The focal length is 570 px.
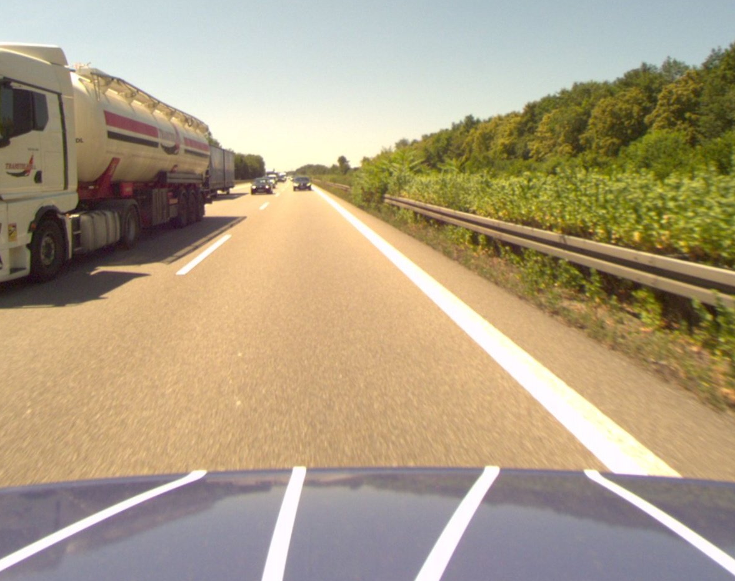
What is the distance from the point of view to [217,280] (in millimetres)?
9034

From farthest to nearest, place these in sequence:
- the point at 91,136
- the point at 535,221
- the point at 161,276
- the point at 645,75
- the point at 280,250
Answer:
the point at 645,75
the point at 280,250
the point at 91,136
the point at 161,276
the point at 535,221

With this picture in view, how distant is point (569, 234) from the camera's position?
23.4 ft

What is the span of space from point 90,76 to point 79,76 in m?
0.21

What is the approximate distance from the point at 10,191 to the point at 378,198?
16.0 meters

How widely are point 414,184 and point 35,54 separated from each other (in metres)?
12.2

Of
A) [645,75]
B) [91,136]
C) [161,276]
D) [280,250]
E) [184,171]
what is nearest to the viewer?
[161,276]

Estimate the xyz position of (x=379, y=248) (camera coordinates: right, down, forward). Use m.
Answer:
(0.15, -0.93, 12.38)

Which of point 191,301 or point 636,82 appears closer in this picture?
point 191,301

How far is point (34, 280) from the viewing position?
8000mm

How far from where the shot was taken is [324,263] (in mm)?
10594

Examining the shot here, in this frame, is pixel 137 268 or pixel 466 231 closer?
pixel 137 268

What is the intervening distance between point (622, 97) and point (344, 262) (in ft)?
233

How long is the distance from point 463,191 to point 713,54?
6388cm

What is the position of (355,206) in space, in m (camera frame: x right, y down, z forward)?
(-0.73, -4.10, 27.28)

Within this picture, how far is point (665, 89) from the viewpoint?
68014 millimetres

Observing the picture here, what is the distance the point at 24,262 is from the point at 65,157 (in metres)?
2.06

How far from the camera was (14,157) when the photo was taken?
7163 mm

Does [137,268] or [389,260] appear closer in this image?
[137,268]

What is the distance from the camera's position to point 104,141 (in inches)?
405

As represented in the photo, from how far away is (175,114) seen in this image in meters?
15.8

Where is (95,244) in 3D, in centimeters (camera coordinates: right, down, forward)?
(-510, -83, 1006)

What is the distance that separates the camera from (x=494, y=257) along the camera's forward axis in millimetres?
10496
